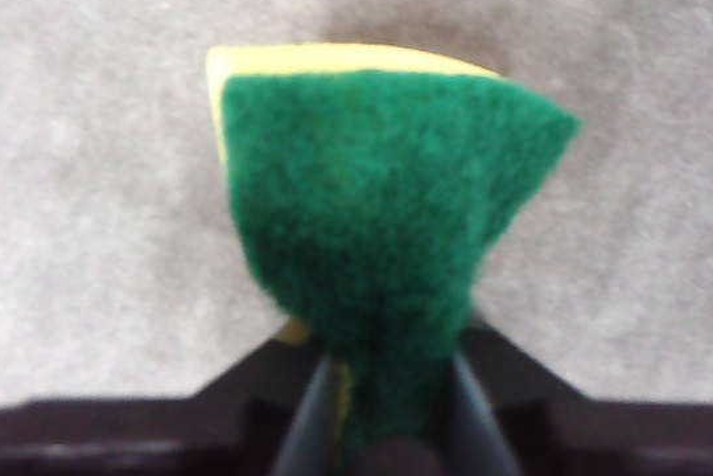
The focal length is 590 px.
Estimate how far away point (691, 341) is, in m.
0.14
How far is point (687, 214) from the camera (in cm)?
13.2
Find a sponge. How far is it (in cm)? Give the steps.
Pixel: (383, 197)
Endpoints: (219, 147), (474, 283)
Size in pixels = √((474 − 219)² + (283 − 147)²) = 289 px
Actual size ≈ 4.9 cm
Depth = focal length × actual size ÷ size in pixels = 590 × 4.9 ÷ 289 = 10.0 cm
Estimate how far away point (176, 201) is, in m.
0.13
